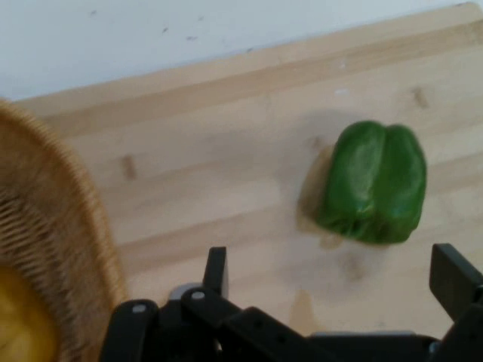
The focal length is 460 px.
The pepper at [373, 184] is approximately 0.06 metres in width.
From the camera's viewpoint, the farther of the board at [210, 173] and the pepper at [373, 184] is the board.
